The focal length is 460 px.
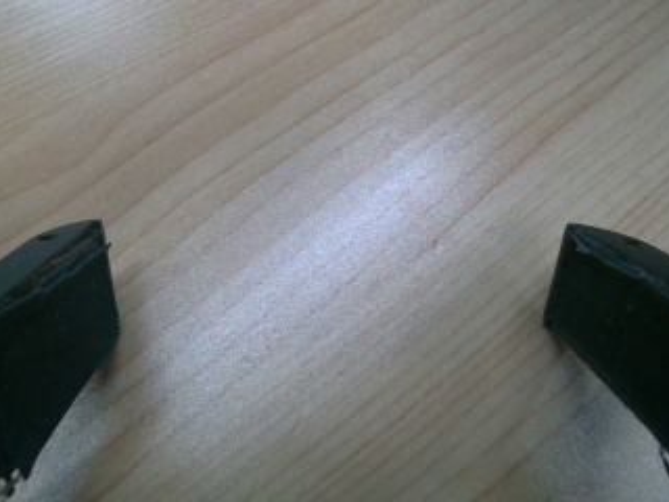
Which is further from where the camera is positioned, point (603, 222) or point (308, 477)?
point (603, 222)

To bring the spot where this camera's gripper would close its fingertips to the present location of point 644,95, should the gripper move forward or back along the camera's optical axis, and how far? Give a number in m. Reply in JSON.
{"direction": "forward", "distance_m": 0.019}

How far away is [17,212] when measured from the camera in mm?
101

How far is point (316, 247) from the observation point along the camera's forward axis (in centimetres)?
10.4

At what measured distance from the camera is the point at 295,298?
0.326 ft

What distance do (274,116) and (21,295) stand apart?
0.08 m

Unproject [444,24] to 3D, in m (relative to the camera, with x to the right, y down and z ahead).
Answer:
(0.032, -0.067, 0.135)

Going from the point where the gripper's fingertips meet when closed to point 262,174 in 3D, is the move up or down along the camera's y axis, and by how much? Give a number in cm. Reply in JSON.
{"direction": "up", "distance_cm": 2.1}

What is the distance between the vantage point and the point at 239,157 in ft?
0.37

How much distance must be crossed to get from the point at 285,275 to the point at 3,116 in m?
0.09

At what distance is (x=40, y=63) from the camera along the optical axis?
11.8 centimetres

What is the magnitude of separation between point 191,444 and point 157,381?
0.01 meters

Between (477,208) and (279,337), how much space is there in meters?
0.06

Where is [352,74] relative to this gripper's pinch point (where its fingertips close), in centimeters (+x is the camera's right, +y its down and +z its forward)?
(0.3, -5.1, 1.3)

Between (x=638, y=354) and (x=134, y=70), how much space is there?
129 mm

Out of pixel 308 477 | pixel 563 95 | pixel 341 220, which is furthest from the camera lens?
pixel 563 95

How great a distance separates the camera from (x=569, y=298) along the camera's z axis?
85 millimetres

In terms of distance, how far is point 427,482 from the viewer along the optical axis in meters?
0.09

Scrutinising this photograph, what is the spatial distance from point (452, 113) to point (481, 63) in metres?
0.02

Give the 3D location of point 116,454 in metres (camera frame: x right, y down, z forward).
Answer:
(-0.042, 0.039, 0.084)

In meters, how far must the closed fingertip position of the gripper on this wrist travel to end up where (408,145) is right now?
0.03

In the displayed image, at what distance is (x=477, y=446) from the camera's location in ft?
0.30

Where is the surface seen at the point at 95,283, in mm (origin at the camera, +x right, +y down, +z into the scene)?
(-41, 6, 74)

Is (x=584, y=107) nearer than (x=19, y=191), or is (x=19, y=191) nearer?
(x=19, y=191)

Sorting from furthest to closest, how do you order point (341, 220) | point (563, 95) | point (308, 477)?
1. point (563, 95)
2. point (341, 220)
3. point (308, 477)

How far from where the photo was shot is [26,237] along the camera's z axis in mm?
99
